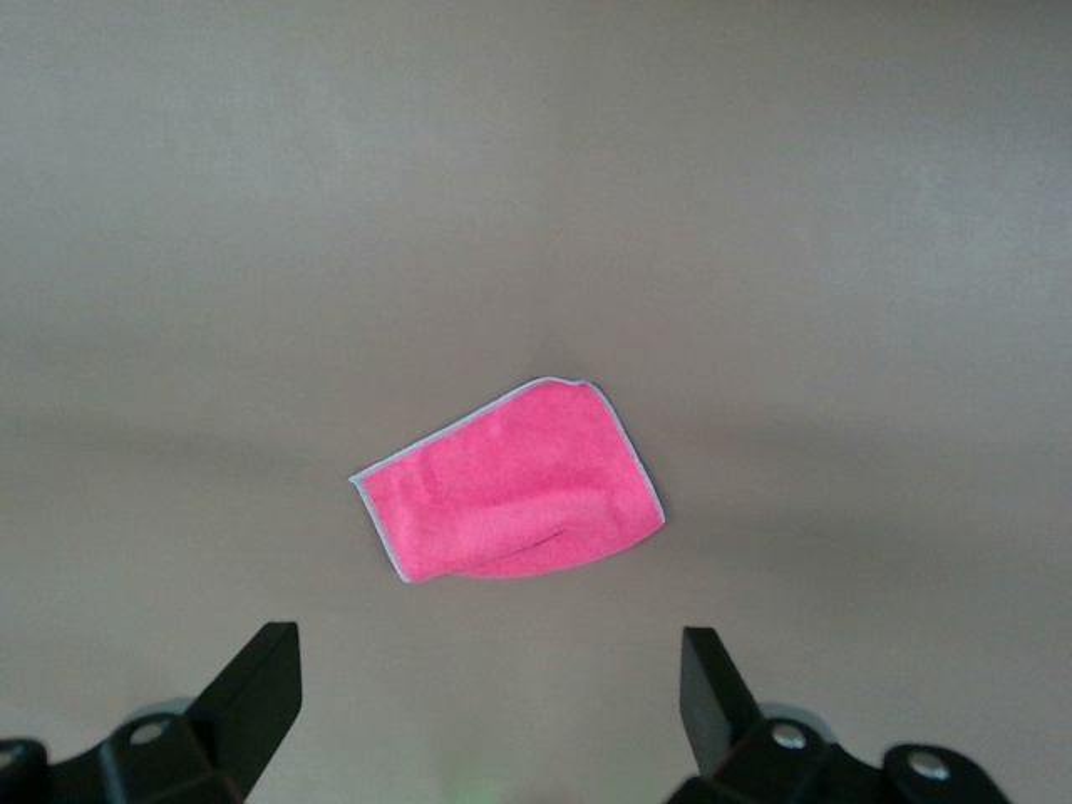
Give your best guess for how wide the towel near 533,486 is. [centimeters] ~16 cm
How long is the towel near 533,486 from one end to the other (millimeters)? ~242 mm
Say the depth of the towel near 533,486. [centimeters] ~57 cm
